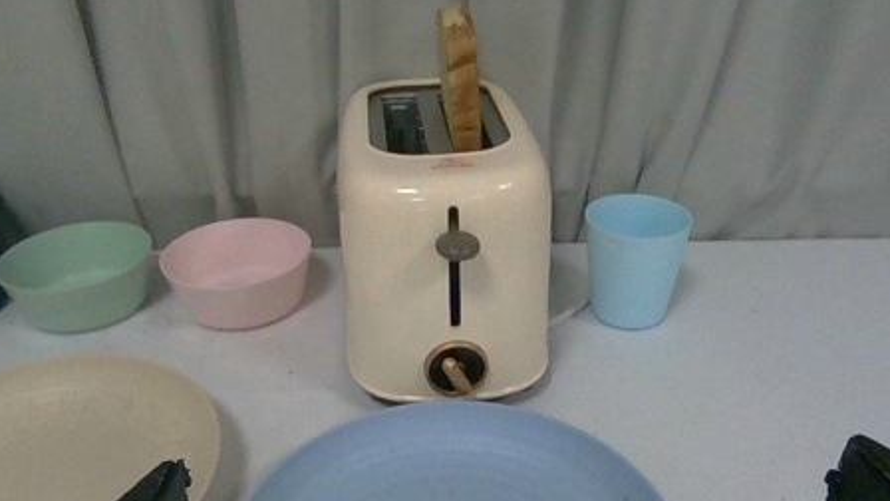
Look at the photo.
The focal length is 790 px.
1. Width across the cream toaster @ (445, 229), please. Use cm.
In reality, the cream toaster @ (445, 229) is 12.4 centimeters wide.
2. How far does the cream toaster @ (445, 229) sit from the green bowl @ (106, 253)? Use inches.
The real-world distance between the green bowl @ (106, 253) and the cream toaster @ (445, 229) is approximately 14.3 inches.
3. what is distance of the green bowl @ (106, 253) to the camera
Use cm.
Along the camera's viewing axis, the green bowl @ (106, 253) is 67.7 centimeters out.
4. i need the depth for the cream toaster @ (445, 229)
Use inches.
The cream toaster @ (445, 229) lies at roughly 17.6 inches from the camera.
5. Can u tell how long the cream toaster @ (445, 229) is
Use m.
The estimated length of the cream toaster @ (445, 229) is 0.191 meters.
